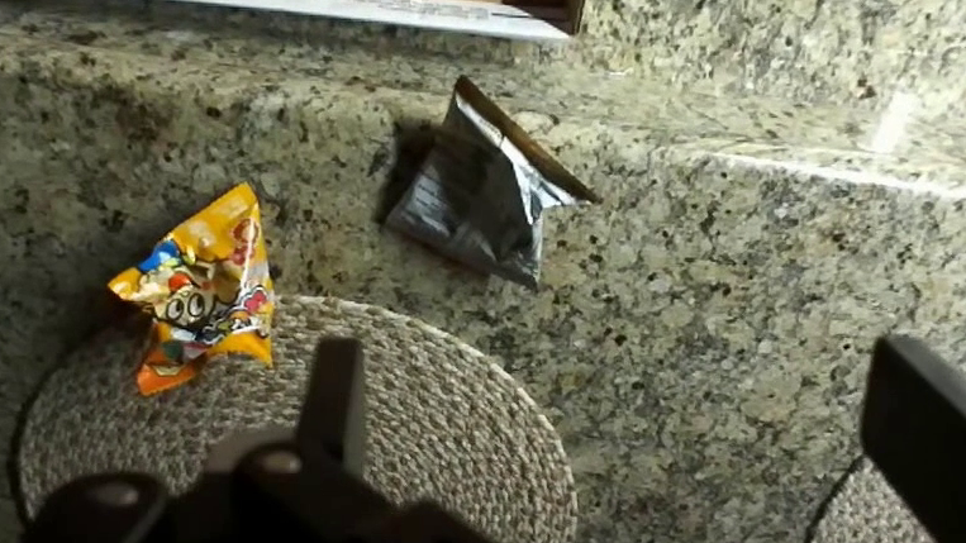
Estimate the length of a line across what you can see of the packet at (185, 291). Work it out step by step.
Physical size ≈ 7.0 cm
Endpoints: (137, 304), (267, 271)
Apparent size = √((267 - 137)² + (304 - 271)²) = 134 px
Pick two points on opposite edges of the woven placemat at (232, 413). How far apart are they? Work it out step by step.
Physical size ≈ 33.7 cm
Endpoints: (37, 392), (563, 449)
Apparent size = √((563 - 37)² + (449 - 392)²) = 529 px
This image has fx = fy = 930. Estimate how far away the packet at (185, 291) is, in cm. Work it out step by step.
Depth = focal length · physical size / apparent size = 930 · 7.0 / 134 = 48.6 cm
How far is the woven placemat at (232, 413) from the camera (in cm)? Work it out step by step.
Depth = focal length · physical size / apparent size = 930 · 33.7 / 529 = 59.2 cm
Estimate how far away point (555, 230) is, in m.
0.52
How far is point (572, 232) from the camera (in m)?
0.52
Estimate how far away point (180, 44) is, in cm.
51.1
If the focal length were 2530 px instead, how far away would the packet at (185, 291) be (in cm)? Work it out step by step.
Depth = focal length · physical size / apparent size = 2530 · 7.0 / 134 = 132.2 cm
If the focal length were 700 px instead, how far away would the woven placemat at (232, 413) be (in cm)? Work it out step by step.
Depth = focal length · physical size / apparent size = 700 · 33.7 / 529 = 44.6 cm
